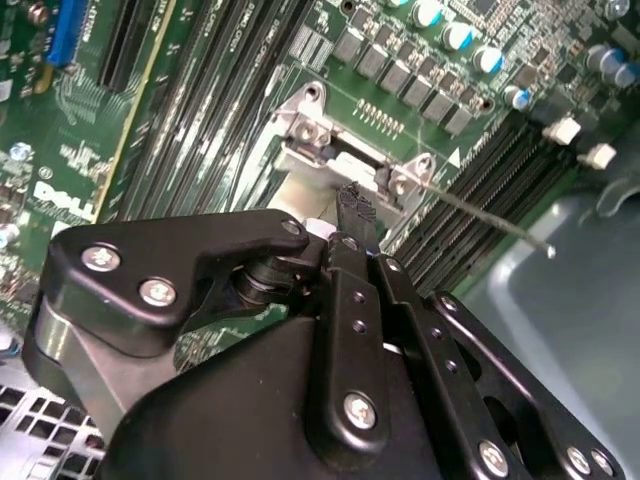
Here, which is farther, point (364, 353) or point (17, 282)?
point (17, 282)

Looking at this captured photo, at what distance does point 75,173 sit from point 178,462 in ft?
0.520

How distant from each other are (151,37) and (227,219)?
0.290 feet

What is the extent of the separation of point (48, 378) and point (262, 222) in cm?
5.9

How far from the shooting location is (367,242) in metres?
0.140

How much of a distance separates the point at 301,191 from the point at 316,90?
0.041 meters

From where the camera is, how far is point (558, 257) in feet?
0.564

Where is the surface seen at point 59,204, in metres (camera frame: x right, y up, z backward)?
(-0.117, 0.015, -0.177)

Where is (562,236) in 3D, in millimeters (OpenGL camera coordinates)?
(108, 1, -174)

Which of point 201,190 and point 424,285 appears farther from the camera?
point 424,285

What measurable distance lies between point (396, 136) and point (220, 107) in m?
0.072

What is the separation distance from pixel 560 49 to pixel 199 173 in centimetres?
15.0

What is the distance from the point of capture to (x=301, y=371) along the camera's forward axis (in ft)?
0.245

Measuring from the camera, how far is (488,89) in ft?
0.505

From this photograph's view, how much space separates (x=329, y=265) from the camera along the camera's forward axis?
0.348 feet

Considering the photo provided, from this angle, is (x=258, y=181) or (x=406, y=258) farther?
(x=406, y=258)

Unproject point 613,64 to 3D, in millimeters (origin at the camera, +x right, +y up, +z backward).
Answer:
(107, 63, -142)

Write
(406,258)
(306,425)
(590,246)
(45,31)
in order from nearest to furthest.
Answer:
1. (306,425)
2. (45,31)
3. (590,246)
4. (406,258)

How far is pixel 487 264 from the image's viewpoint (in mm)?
196

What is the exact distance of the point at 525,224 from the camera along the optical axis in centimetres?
18.5

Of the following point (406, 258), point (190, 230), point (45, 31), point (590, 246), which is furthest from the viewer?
point (406, 258)

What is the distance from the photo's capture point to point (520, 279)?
0.185 m

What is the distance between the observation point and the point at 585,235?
0.539ft
